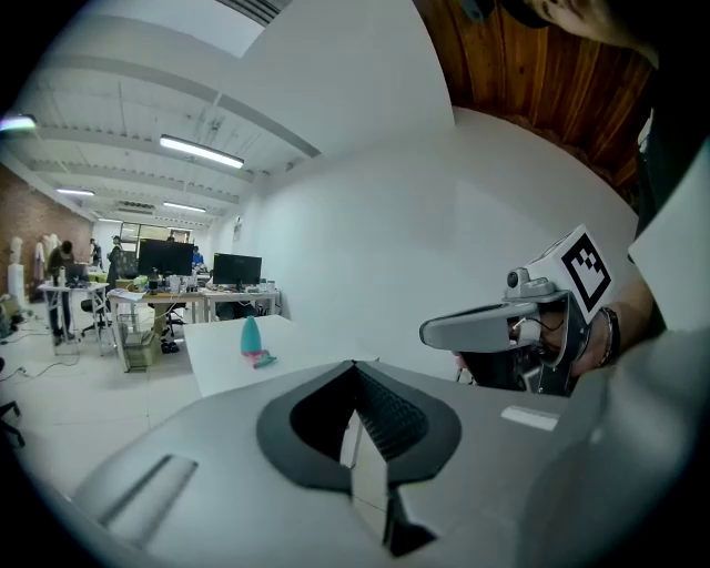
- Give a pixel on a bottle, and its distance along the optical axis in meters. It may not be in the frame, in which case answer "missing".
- x=252, y=336, 0.52 m
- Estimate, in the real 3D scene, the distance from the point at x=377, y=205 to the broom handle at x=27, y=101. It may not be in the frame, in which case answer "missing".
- missing
